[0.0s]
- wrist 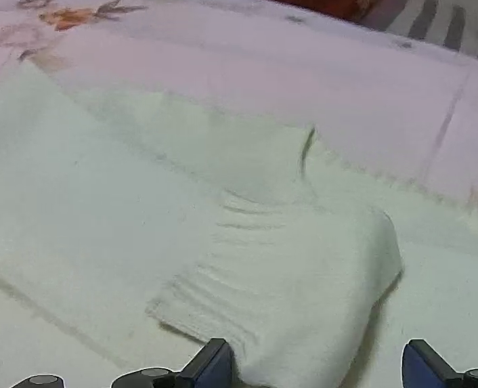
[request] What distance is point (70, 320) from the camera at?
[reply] 0.174 m, roughly.
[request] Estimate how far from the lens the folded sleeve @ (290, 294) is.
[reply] That's 0.177 m.
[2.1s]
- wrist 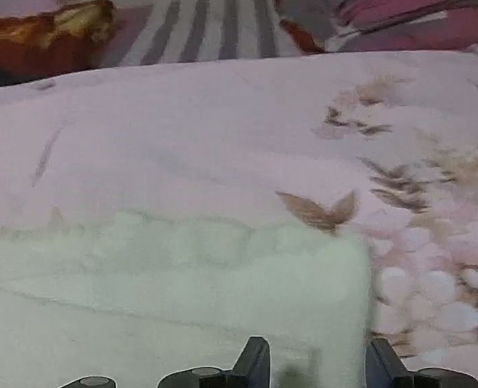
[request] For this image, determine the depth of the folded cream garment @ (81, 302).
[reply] It's roughly 0.232 m from the lens.
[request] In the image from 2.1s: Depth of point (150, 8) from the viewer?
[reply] That's 1.637 m.
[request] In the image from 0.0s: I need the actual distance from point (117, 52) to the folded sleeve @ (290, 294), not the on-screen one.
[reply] That's roughly 0.252 m.
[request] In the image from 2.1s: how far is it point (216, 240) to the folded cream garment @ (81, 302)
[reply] ~0.078 m
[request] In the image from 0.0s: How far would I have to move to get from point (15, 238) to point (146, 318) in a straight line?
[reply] Around 0.074 m, point to point.
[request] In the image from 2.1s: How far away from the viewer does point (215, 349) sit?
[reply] I'd estimate 0.206 m.
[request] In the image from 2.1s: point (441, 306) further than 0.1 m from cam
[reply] Yep.
